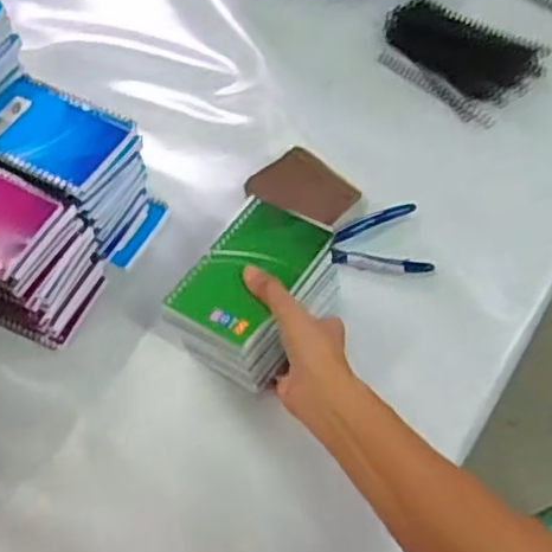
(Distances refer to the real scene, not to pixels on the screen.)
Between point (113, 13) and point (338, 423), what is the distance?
2.129ft

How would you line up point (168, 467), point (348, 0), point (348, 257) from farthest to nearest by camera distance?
point (348, 0)
point (348, 257)
point (168, 467)

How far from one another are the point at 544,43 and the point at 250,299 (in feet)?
1.69

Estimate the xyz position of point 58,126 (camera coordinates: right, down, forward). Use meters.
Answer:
(-0.196, -0.133, 0.669)

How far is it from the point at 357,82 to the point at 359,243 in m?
0.23

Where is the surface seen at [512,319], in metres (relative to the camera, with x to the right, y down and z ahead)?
(0.215, 0.041, 0.692)

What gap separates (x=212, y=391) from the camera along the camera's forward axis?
0.66m

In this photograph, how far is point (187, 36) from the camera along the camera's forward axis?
2.903ft

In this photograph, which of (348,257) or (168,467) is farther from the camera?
(348,257)

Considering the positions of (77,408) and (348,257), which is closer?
(77,408)

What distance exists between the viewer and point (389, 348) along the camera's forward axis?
26.67 inches

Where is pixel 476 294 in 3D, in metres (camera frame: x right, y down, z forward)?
(0.186, 0.019, 0.706)

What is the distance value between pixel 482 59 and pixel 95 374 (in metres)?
0.55

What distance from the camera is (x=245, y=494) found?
2.056 feet

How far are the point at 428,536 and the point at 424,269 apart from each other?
1.081ft

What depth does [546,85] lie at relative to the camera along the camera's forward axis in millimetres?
845

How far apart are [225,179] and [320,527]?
0.38 meters

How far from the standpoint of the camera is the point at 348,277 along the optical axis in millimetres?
720

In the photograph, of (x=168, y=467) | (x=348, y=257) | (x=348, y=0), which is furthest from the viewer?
(x=348, y=0)

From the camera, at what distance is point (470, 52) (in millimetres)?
865

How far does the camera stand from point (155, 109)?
88.1 cm

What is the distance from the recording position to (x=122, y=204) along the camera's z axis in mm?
721
